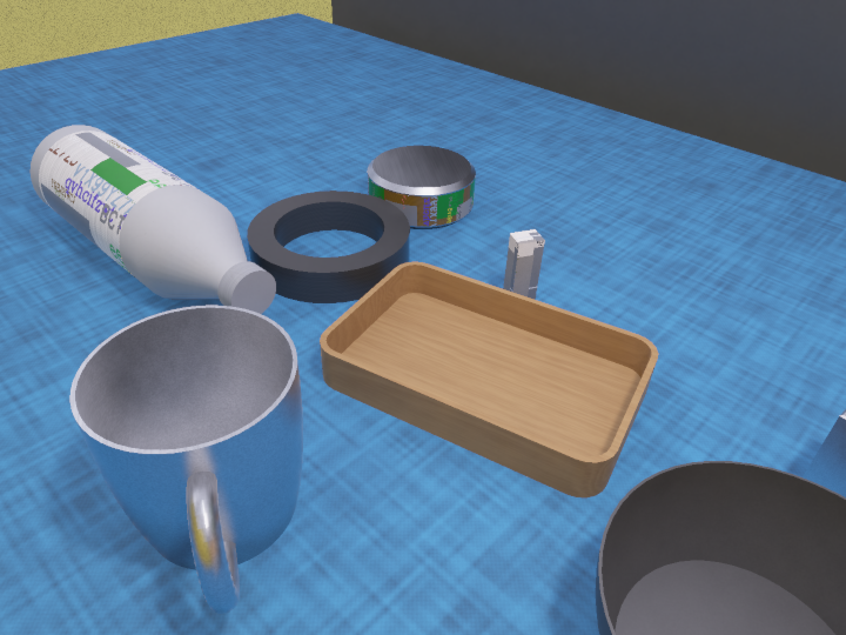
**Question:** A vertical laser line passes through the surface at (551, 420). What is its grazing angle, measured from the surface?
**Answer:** 90°.

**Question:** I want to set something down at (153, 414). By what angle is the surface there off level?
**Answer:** 84°.

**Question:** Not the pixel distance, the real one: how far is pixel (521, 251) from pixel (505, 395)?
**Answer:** 92 millimetres.

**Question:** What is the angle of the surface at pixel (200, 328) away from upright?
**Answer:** 1°.

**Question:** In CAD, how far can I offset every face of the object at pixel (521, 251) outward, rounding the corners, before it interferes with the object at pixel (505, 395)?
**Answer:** 14 millimetres.

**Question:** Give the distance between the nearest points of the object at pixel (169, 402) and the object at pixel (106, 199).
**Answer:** 66 millimetres.

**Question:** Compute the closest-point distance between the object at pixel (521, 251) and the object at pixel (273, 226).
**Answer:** 71 millimetres.

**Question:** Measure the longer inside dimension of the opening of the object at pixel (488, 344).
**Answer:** 157 millimetres.

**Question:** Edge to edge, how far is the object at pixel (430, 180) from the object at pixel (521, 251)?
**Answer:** 96 millimetres.

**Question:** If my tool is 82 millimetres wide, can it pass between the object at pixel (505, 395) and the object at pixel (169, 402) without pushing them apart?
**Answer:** Nope.

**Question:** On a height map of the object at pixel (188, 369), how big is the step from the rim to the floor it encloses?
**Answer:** 76 millimetres.

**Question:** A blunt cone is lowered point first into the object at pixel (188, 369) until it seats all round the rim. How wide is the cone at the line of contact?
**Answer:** 78 millimetres.

